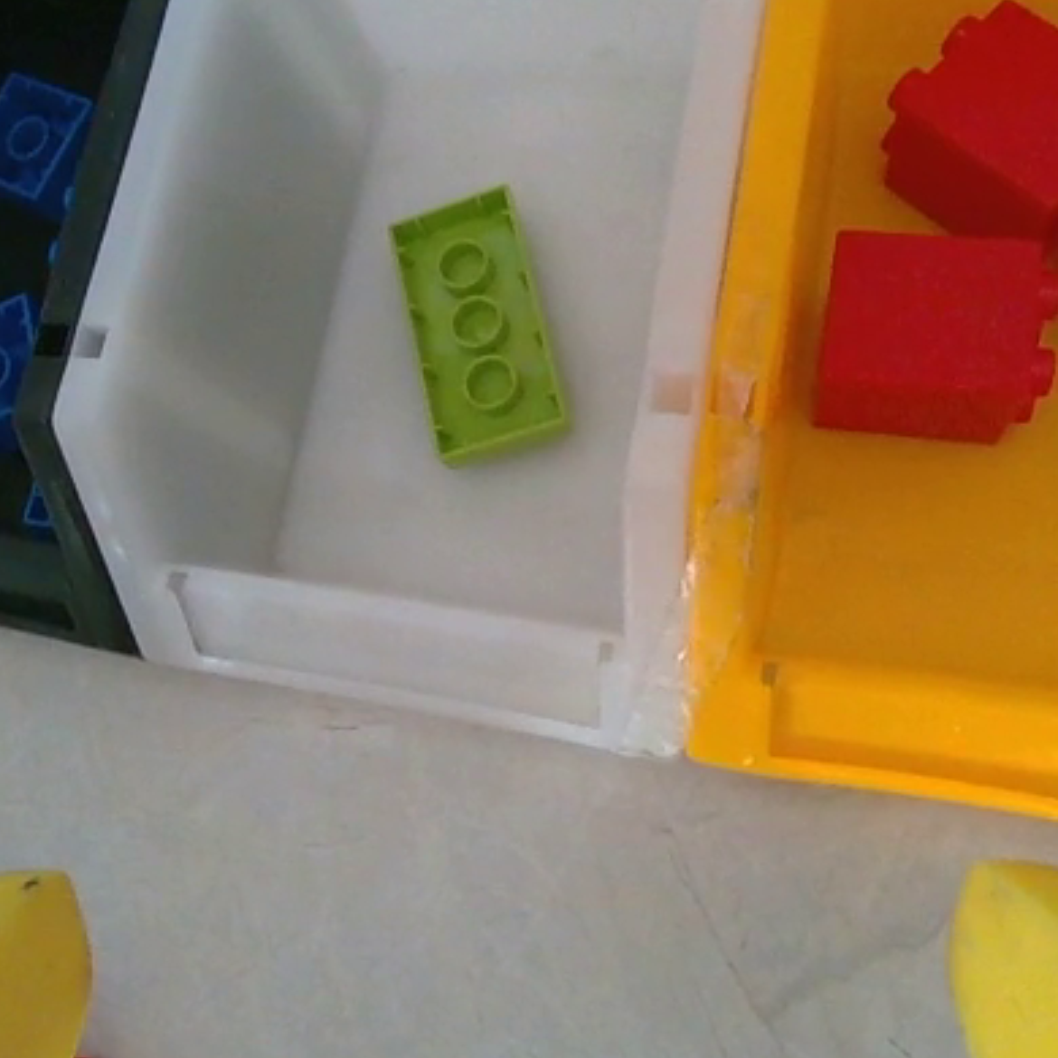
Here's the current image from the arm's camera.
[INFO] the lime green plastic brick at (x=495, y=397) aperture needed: 3.1 cm
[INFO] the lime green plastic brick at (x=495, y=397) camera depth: 25.1 cm
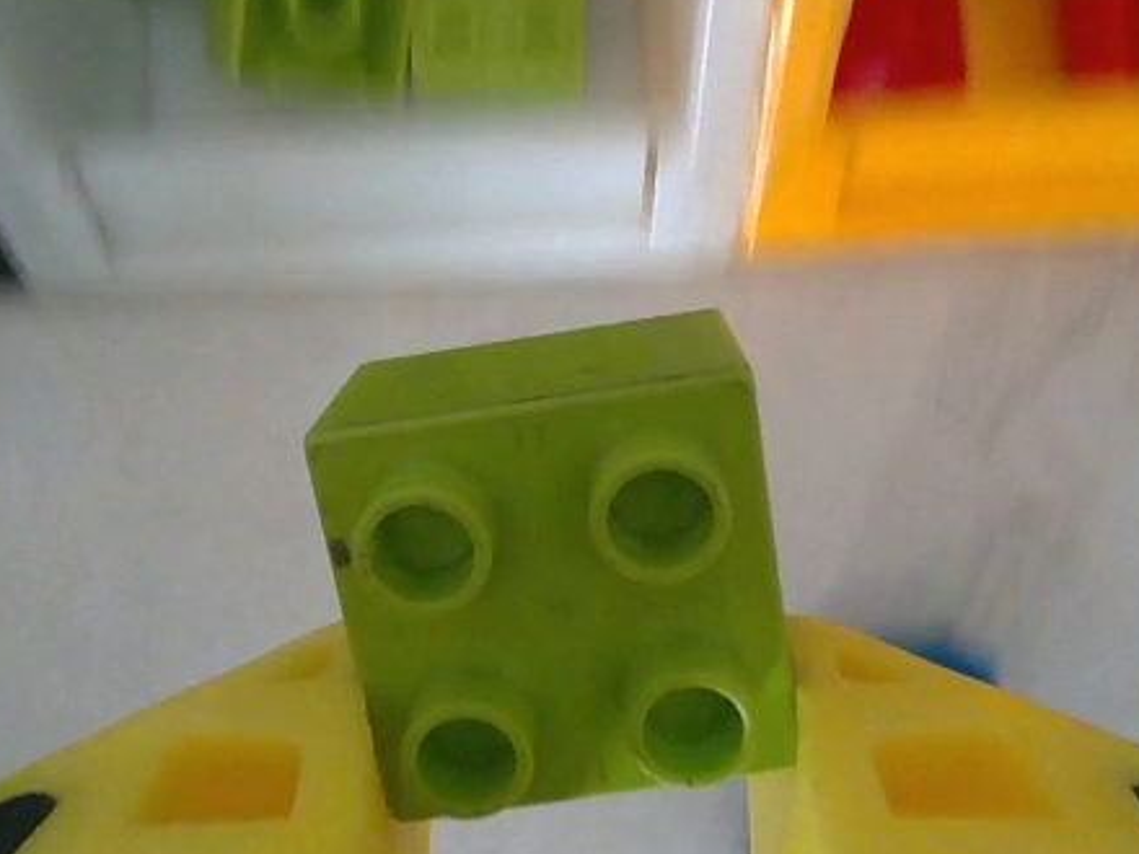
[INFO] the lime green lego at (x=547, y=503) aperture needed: 3.3 cm
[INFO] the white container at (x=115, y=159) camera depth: 15.6 cm
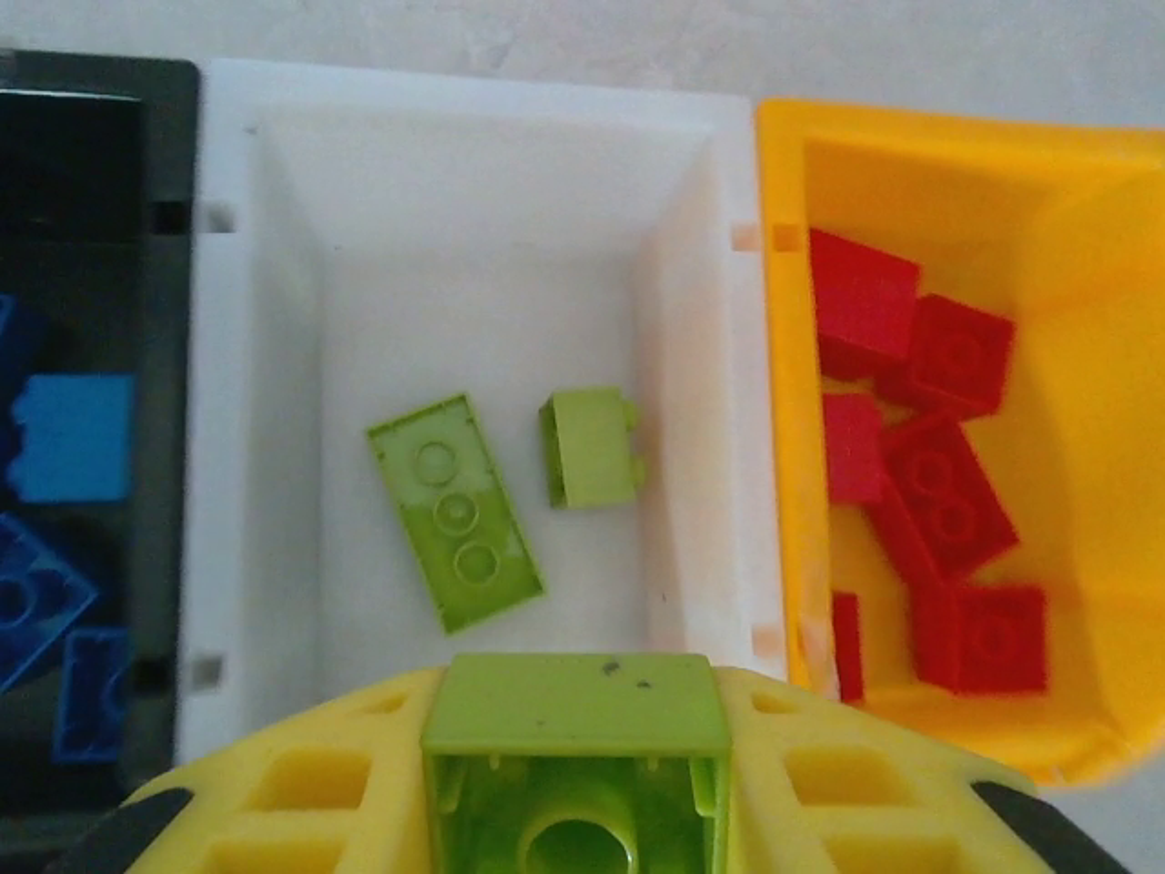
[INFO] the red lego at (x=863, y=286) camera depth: 21.4 cm
